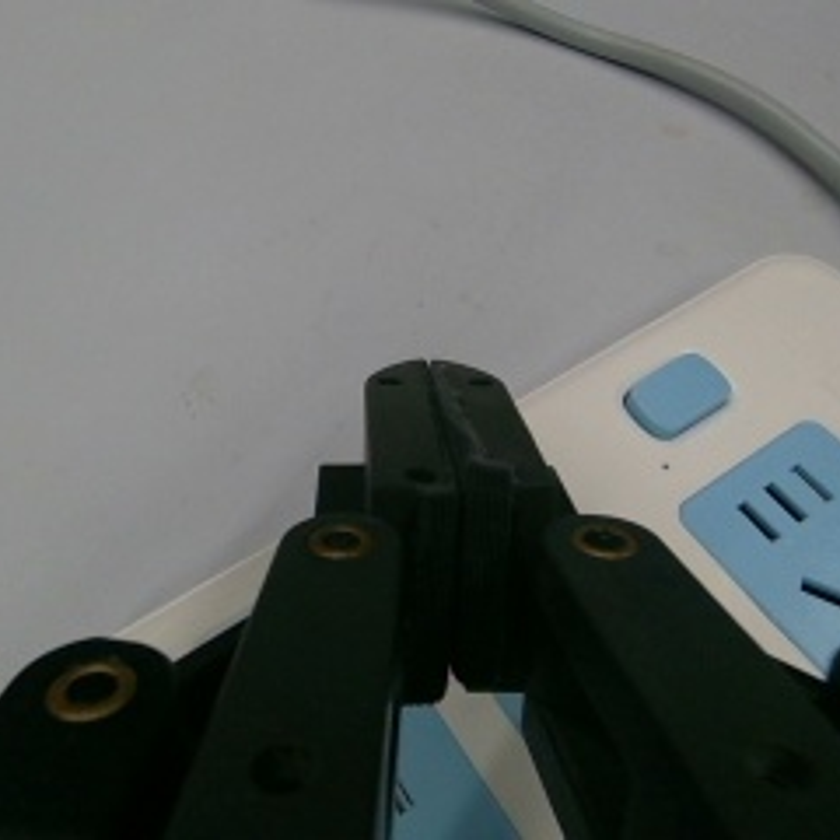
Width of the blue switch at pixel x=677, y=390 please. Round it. It measures about 1 cm.
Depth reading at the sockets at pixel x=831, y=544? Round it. 12 cm, roughly.
